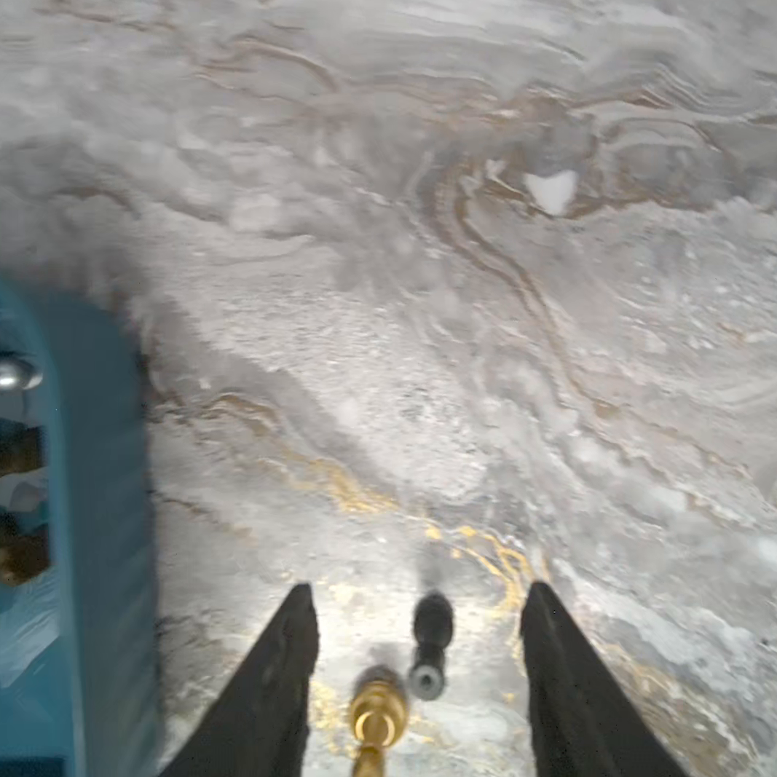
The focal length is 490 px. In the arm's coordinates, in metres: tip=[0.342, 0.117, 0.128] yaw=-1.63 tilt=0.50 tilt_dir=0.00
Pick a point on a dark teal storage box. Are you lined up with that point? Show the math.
Dark teal storage box: pixel (24, 712)
Spot straight below the gripper: (434, 468)
Gap right in the image ≈ -0.182 m
Gap up in the image ≈ -0.104 m
Image right, in the arm's axes = (cos(yaw), sin(yaw)) = (cos(-1.63), sin(-1.63)) = (-0.059, -0.998)
Image up, in the arm's axes = (-sin(yaw), cos(yaw)) = (0.998, -0.059)
Move = gap right × image right + gap up × image up = -0.182 × (-0.059, -0.998) + (-0.104) × (0.998, -0.059) = (-0.093, 0.188) m
Goal = tip + move = (0.342, 0.117) + (-0.093, 0.188) = (0.249, 0.305) m
Length of the move = √((-0.093)² + 0.188²) = 0.210 m
Lined up (within 0.02 m)? 0.210 ≥ 0.02, so no
